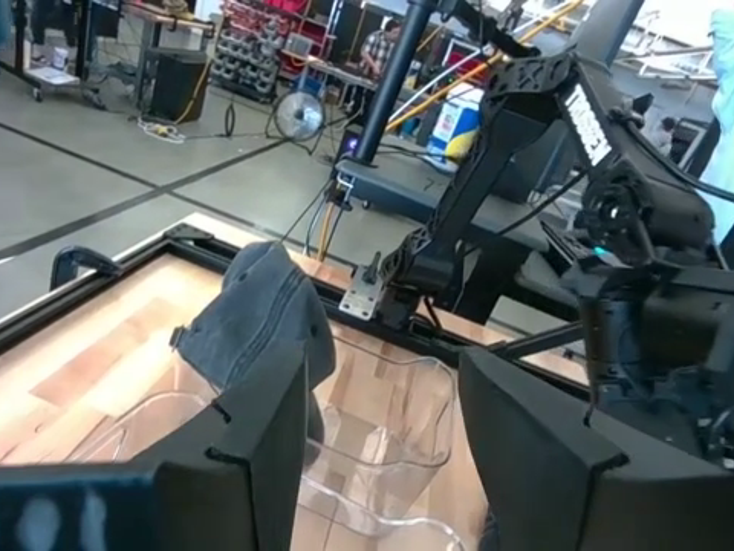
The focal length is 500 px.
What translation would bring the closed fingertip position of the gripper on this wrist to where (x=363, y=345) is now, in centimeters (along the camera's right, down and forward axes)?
(-1.2, 8.0, 60.6)

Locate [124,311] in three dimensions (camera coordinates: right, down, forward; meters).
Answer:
(-0.299, 0.044, 0.594)

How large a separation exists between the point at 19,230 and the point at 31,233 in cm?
5.7

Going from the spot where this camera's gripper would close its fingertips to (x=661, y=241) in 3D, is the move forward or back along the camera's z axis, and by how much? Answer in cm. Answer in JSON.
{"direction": "forward", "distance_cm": 24.0}

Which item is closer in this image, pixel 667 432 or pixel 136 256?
pixel 667 432

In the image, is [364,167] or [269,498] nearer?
[269,498]

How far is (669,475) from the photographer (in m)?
0.058

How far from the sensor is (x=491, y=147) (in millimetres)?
586

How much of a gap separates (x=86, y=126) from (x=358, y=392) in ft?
13.117

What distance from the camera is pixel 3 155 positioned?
2870mm

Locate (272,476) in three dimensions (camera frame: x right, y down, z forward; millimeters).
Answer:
(-14, 29, 71)

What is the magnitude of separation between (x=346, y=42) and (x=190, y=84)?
1.446 meters

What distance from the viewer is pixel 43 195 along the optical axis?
2610 millimetres

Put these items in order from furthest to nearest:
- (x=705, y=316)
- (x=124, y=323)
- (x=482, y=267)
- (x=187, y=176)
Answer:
(x=187, y=176) → (x=482, y=267) → (x=124, y=323) → (x=705, y=316)

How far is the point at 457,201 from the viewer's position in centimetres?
63.0

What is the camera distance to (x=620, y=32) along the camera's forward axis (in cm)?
90.9

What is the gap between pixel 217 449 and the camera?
0.198 feet

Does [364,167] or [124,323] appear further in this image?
[364,167]

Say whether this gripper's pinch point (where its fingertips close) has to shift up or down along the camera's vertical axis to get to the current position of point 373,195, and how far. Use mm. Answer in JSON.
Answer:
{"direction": "up", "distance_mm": 187}

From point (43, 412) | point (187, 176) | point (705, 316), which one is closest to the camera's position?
point (705, 316)

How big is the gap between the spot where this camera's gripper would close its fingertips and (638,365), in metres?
0.298

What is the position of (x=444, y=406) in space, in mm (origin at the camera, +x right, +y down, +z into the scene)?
(100, 172, 653)

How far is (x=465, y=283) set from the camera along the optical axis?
104.9 cm

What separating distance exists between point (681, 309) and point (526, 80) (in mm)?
307

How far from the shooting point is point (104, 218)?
261.8 cm

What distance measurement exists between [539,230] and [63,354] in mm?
933

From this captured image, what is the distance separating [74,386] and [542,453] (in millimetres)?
509
